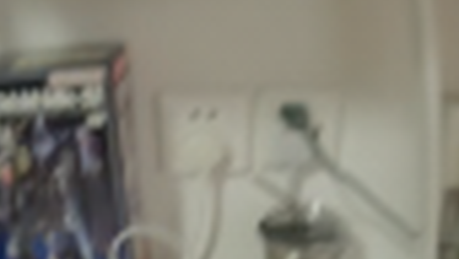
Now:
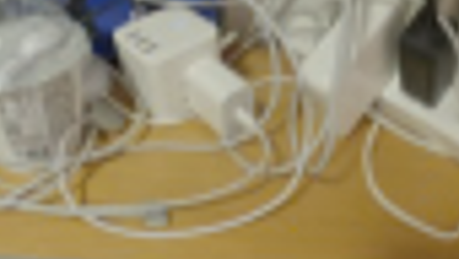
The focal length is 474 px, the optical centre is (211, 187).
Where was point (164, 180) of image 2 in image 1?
out of view
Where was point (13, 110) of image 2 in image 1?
out of view
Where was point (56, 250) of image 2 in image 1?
out of view
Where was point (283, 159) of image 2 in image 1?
out of view
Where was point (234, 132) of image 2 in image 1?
out of view
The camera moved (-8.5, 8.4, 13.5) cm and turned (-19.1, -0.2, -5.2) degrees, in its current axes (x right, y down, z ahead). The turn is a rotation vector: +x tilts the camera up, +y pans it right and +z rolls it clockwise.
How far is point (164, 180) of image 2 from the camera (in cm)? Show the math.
In image 1: out of view, so can't triangulate
Depth ~ 30.8 cm
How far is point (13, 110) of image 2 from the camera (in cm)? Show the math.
In image 1: out of view, so can't triangulate
Depth ~ 26.3 cm
